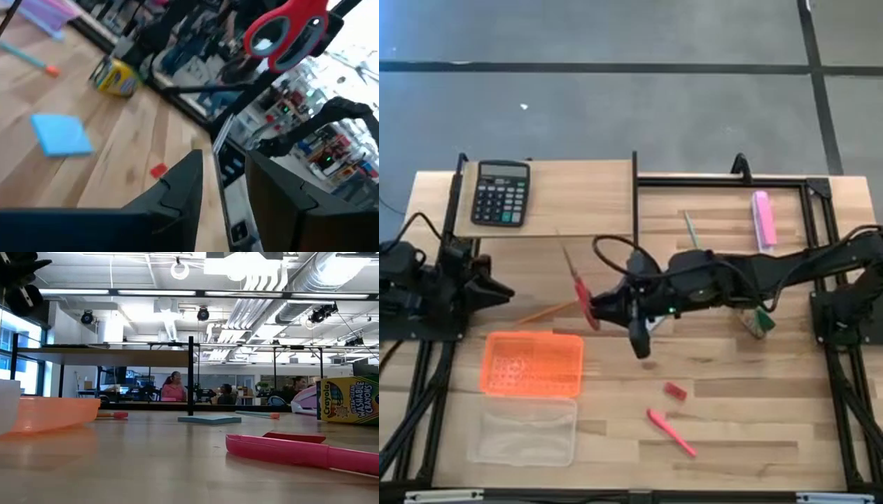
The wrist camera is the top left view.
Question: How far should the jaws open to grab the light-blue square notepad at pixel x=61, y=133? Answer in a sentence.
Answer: The estimated width of the light-blue square notepad at pixel x=61, y=133 is 7.9 centimetres.

